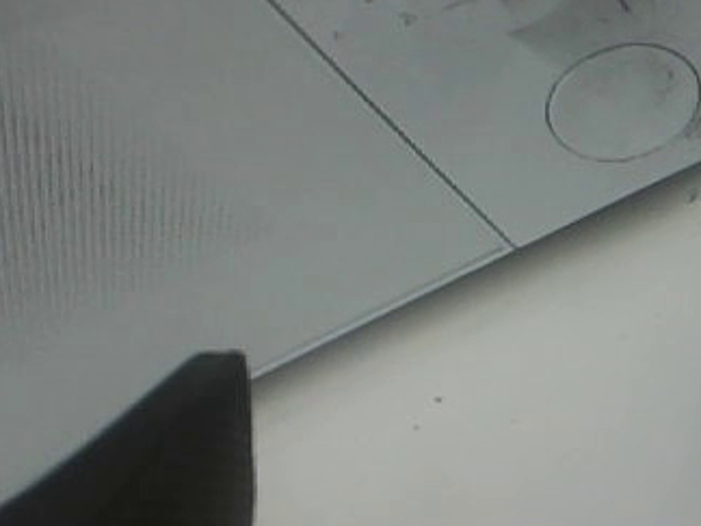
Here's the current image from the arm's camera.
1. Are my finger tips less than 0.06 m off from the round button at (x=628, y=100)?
no
